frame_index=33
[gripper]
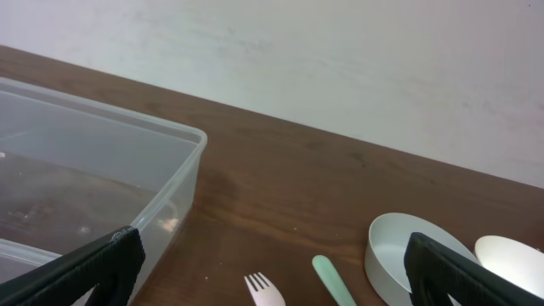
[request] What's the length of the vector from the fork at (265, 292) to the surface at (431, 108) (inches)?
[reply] 19 inches.
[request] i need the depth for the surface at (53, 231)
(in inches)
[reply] 11 inches.
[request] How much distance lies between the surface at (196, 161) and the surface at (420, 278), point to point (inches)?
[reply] 9 inches.
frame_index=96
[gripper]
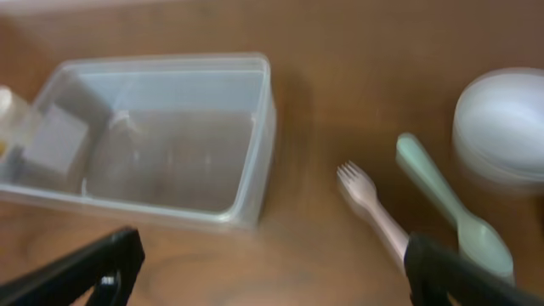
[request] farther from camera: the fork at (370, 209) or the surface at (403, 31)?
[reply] The surface at (403, 31).
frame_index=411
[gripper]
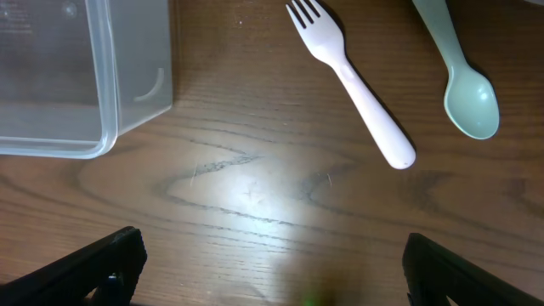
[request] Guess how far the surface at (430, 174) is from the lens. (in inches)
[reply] 9 inches.
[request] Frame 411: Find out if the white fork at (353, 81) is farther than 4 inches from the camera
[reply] Yes.
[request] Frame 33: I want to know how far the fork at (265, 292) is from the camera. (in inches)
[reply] 10 inches.
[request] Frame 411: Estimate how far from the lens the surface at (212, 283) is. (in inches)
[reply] 12 inches.
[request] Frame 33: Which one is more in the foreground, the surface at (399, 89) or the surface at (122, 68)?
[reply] The surface at (399, 89).
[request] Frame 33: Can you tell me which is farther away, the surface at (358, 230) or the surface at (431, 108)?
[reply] The surface at (431, 108).
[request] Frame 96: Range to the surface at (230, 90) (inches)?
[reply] 15 inches.
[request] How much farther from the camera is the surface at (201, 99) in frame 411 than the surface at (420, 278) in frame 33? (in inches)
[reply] 6 inches.
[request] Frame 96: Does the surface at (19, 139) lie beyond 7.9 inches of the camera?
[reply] Yes.
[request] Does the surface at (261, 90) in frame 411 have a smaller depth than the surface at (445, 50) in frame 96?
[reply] Yes.
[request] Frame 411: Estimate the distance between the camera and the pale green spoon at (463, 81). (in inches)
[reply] 8 inches.
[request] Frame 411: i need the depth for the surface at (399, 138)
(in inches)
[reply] 9 inches.
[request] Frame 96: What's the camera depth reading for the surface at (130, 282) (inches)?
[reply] 4 inches.
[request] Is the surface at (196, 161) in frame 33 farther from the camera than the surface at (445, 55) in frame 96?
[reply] No.
